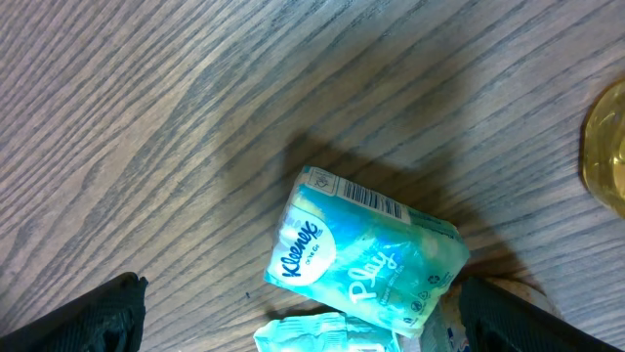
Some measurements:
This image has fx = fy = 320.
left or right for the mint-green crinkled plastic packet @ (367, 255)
right
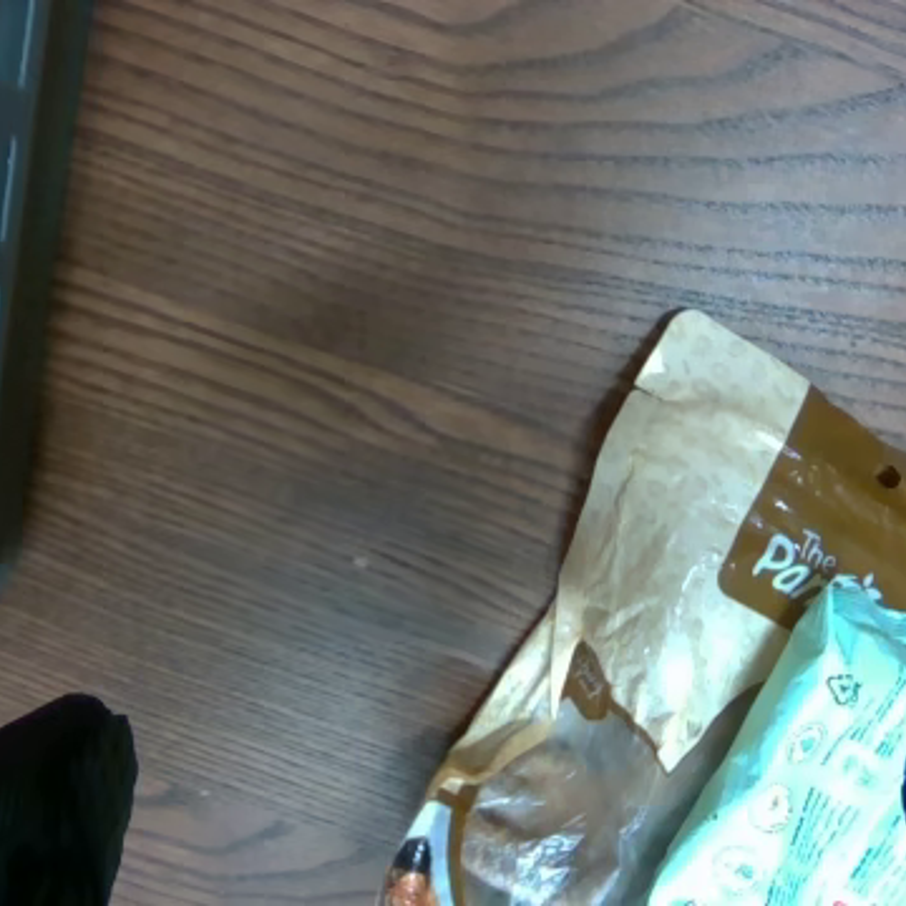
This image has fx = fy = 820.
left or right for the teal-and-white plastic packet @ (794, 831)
right
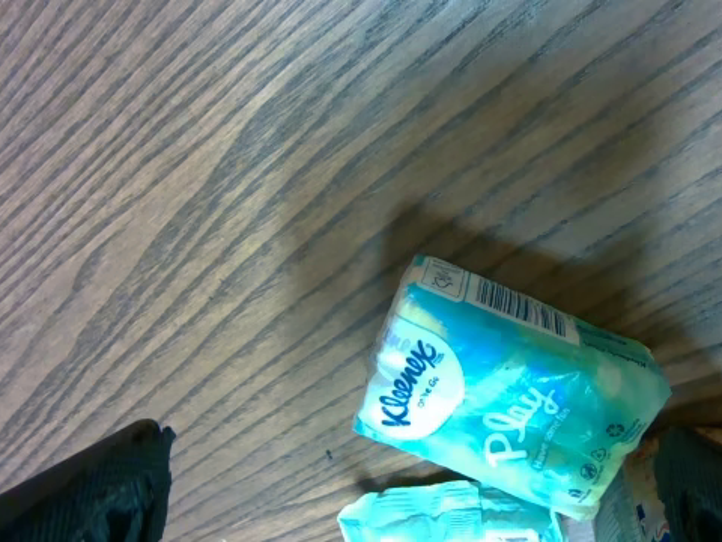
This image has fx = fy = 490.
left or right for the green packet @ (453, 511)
right
